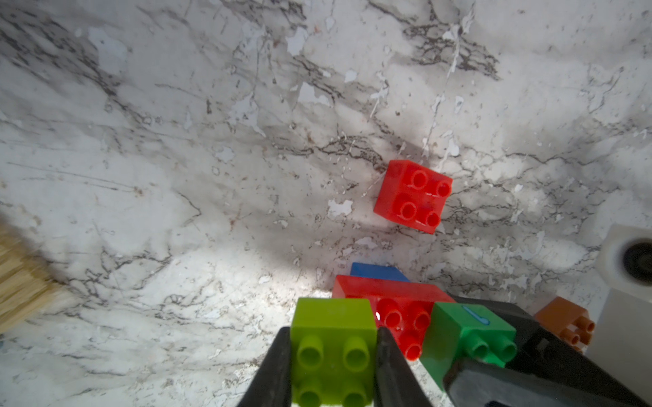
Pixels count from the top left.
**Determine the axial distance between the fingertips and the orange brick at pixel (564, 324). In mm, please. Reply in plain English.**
The approach depth from the fingertips to the orange brick at pixel (564, 324) is about 58 millimetres.

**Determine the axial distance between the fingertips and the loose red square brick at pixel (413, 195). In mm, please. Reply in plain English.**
The approach depth from the fingertips to the loose red square brick at pixel (413, 195) is about 51 millimetres.

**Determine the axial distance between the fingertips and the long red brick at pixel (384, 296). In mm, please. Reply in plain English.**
The approach depth from the fingertips to the long red brick at pixel (384, 296) is about 17 millimetres.

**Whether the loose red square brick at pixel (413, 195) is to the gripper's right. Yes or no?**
Yes.

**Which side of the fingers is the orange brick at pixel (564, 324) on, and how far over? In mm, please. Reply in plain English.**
The lateral move that lines the hand up with the orange brick at pixel (564, 324) is 184 millimetres right.

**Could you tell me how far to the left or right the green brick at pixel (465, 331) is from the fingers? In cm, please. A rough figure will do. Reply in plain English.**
The left-right offset of the green brick at pixel (465, 331) with respect to the end effector is 6 centimetres right.

